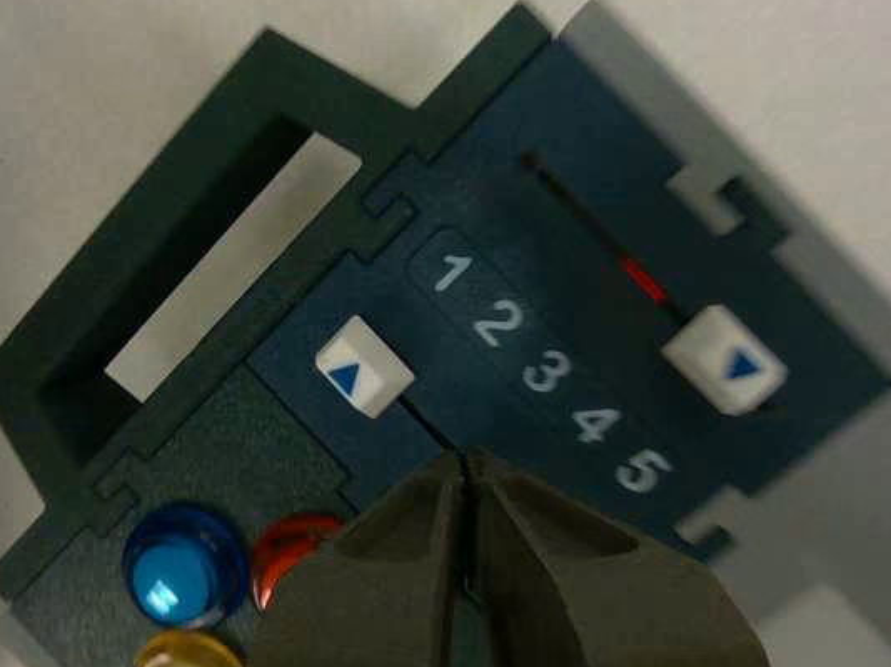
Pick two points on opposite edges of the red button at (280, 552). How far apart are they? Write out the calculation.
Real size ≈ 2.2 cm
Edge pixels: (252, 583), (317, 513)
Apparent size = √((317 − 252)² + (583 − 513)²) = 96 px
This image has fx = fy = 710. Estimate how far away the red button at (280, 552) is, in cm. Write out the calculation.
Depth = focal length × real size / apparent size = 710 × 2.2 / 96 = 16.3 cm
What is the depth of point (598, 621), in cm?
7.3
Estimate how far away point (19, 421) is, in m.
0.177
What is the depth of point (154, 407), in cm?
17.1
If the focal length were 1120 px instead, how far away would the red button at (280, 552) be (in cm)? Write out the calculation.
Depth = focal length × real size / apparent size = 1120 × 2.2 / 96 = 25.7 cm
